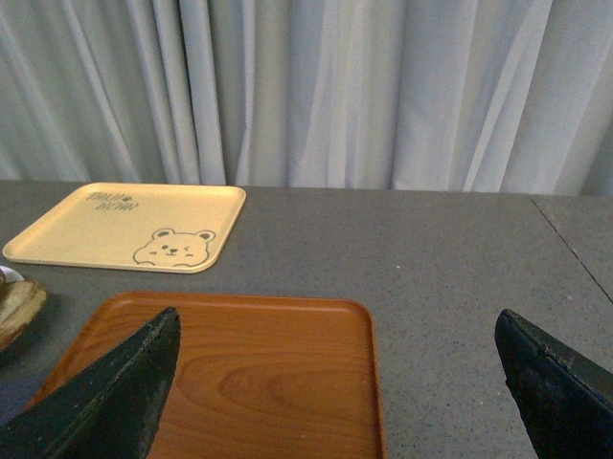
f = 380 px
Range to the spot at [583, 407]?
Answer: About 2.8 in.
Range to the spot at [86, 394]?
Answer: About 2.7 in.
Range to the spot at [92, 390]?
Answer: About 2.7 in.
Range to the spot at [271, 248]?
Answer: About 21.2 in.
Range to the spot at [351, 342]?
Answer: About 15.5 in.
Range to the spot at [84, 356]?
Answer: About 15.1 in.
